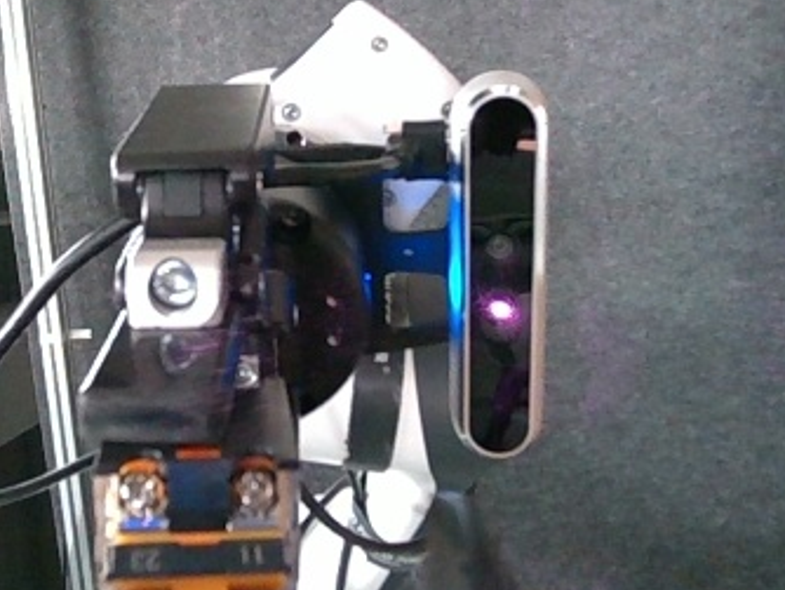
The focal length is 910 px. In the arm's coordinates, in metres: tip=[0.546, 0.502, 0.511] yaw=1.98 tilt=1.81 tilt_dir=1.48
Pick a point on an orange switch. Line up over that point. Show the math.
Orange switch: pixel (200, 541)
Where the gripper would land: right of the image
Error right in the image ≈ -0.018 m
Error up in the image ≈ 0.003 m
Image right, in the arm's axes = (cos(yaw), sin(yaw)) = (cos(1.98), sin(1.98)) = (-0.398, 0.917)
Image up, in the arm's axes = (-sin(yaw), cos(yaw)) = (-0.917, -0.398)
Move = error right × image right + error up × image up = -0.018 × (-0.398, 0.917) + 0.003 × (-0.917, -0.398) = (0.004, -0.018) m
New position = tip + move = (0.546, 0.502) + (0.004, -0.018) = (0.550, 0.484) m
Length of the move = √(0.004² + (-0.018)²) = 0.018 m
Lined up already (within 0.02 m)? 0.018 < 0.02, so yes
